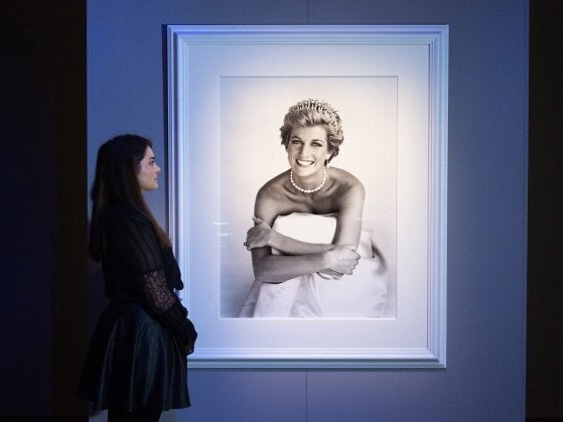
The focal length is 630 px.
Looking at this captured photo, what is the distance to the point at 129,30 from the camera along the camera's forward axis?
9.99ft

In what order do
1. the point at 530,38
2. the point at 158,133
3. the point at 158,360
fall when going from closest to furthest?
the point at 158,360 < the point at 158,133 < the point at 530,38

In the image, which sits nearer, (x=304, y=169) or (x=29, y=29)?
(x=304, y=169)

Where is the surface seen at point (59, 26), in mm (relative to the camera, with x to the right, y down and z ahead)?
(-1391, -1157, 3945)

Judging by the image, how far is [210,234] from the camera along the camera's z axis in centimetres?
308

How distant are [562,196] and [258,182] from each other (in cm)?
204

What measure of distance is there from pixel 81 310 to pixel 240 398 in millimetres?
1375

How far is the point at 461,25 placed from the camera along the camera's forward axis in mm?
3054

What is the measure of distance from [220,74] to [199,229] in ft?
2.49

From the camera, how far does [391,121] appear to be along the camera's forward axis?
10.0 feet

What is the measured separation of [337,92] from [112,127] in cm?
110

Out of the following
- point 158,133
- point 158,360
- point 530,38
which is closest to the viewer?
point 158,360

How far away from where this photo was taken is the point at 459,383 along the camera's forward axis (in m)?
3.10

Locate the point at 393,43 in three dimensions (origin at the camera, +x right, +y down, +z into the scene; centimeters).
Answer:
(54, -81, 305)

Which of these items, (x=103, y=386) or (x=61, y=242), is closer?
(x=103, y=386)

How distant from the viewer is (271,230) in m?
3.08

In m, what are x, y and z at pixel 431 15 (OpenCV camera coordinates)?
(0.72, -0.94, 3.06)

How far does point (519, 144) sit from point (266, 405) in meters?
1.77

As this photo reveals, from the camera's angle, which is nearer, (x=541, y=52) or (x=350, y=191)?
(x=350, y=191)

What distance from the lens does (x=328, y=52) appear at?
10.0 ft

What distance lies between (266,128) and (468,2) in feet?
3.78

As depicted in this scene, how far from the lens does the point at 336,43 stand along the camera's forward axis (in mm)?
3052

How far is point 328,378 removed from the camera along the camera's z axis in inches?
122
